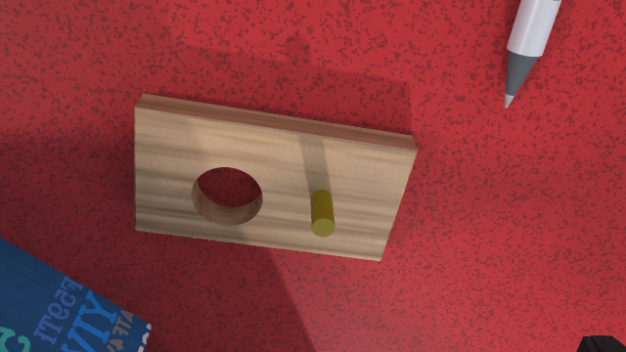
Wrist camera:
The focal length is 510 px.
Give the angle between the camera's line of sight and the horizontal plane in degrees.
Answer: 58 degrees.
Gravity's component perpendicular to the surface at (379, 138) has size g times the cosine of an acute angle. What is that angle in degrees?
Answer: 90 degrees.
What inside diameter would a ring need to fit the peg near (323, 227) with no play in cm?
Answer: 0.6 centimeters.
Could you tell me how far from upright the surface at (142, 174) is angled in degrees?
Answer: 90 degrees.
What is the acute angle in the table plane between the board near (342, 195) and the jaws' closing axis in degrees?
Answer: 11 degrees.
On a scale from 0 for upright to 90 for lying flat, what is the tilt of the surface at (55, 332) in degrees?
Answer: 0 degrees.
